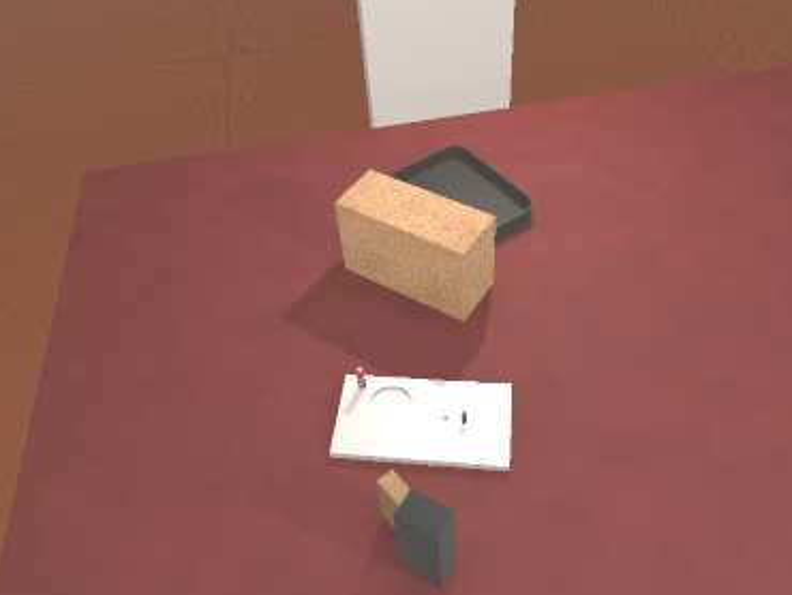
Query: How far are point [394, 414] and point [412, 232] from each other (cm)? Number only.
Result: 19.8
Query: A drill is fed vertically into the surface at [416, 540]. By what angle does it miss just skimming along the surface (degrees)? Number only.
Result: 1
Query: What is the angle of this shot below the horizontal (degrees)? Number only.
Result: 48
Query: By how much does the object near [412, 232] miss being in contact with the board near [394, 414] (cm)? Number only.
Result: 9.0
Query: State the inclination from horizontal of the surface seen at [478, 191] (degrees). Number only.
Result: 0
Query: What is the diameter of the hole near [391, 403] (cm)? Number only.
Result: 4.5
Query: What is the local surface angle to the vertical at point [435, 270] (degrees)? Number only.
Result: 0
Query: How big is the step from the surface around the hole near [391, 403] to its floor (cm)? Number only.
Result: 0.4
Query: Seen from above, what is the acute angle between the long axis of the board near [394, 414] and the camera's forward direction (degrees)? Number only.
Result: 78
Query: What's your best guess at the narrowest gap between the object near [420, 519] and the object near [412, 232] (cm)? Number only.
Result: 26.7
